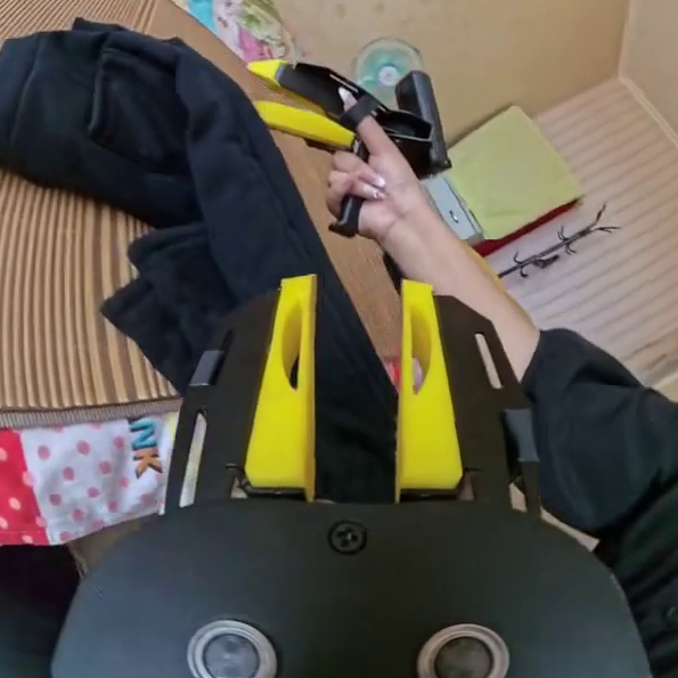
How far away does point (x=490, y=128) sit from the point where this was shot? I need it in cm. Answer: 201.1 centimeters.
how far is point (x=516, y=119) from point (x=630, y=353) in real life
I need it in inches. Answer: 83.3 inches.
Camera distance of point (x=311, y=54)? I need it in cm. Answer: 121.1 centimeters.
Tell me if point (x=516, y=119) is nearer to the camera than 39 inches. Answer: No.
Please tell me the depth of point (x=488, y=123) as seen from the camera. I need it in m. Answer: 2.019 meters.
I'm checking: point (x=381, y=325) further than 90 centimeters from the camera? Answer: No.
